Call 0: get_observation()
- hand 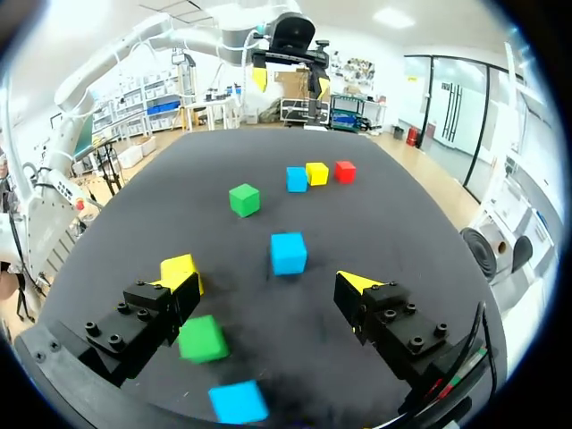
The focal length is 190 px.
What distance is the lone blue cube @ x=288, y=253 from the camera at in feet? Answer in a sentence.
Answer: I'd estimate 0.6 feet.
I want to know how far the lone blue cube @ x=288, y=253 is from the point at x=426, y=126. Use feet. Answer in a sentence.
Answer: My estimate is 15.9 feet.
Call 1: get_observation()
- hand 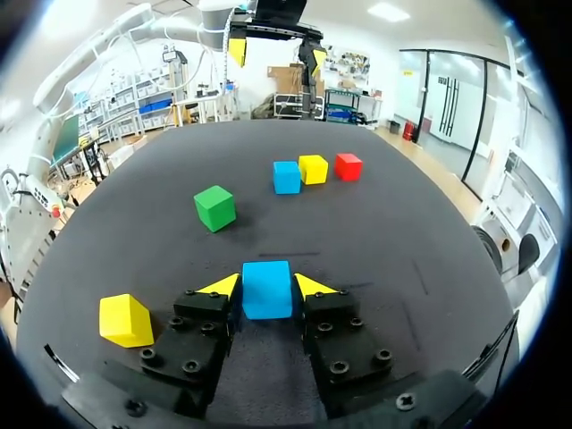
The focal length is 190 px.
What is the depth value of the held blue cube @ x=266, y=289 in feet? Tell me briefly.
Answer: Somewhere near 0.3 feet.
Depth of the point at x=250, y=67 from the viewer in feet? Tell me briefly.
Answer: Estimated at 10.2 feet.
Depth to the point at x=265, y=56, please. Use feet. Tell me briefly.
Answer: Roughly 9.8 feet from the viewpoint.
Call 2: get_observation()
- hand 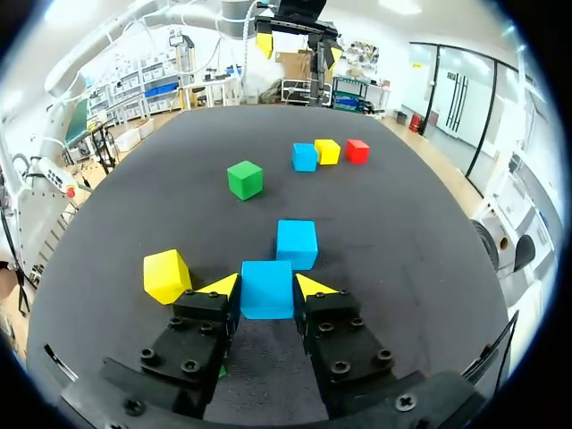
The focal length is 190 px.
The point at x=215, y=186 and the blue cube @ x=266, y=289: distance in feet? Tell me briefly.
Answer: Around 0.6 feet.
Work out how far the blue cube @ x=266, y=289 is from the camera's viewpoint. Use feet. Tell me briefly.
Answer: Roughly 0.3 feet.
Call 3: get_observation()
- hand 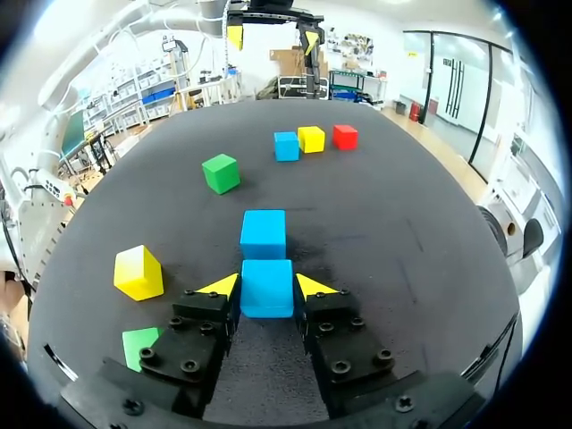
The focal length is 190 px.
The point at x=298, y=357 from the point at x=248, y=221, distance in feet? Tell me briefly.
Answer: Somewhere around 0.3 feet.
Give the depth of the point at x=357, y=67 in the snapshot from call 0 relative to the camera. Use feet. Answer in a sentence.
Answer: The point at x=357, y=67 in the snapshot from call 0 sits about 10.4 feet away.
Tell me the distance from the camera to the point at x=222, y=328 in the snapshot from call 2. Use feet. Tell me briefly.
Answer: 0.2 feet, roughly.
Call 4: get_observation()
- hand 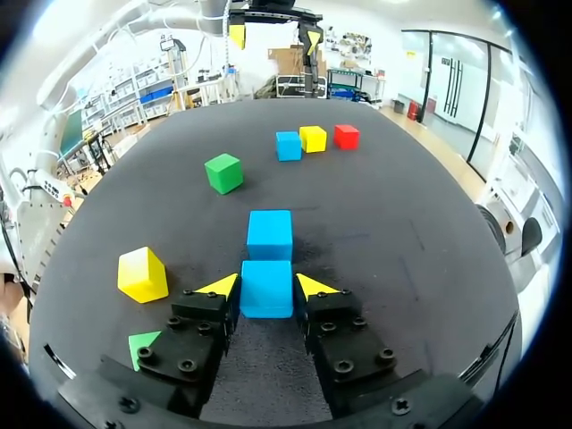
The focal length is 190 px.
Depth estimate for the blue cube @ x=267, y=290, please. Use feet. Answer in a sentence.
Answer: I'd estimate 0.3 feet.
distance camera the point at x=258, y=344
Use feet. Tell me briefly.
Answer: About 0.3 feet.
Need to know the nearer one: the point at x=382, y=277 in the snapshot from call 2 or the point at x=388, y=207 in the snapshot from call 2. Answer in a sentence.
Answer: That's the point at x=382, y=277 in the snapshot from call 2.
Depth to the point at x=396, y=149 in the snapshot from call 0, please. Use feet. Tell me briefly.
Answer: 9.6 feet, roughly.
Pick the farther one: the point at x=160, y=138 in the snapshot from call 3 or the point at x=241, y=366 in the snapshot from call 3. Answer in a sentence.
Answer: It's the point at x=160, y=138 in the snapshot from call 3.
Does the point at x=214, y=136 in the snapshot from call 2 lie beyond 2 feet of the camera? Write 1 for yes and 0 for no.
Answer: 0
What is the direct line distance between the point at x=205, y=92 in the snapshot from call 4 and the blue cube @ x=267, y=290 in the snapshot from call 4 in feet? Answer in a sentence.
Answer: I'd say 10.0 feet.
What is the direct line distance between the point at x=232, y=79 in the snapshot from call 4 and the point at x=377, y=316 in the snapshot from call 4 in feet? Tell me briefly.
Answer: Looks like 12.3 feet.
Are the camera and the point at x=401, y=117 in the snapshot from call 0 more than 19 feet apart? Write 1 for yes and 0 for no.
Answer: 0
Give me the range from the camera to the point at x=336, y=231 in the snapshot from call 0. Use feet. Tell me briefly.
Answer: 0.8 feet.
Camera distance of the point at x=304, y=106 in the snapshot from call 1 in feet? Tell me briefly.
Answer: Maybe 7.4 feet.
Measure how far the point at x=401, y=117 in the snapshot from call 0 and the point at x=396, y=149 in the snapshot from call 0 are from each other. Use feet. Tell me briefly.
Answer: ~5.8 feet
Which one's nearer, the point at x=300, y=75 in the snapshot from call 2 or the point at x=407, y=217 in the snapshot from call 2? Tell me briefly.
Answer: the point at x=407, y=217 in the snapshot from call 2
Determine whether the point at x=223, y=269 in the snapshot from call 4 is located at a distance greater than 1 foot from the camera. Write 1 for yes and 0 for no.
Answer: 0
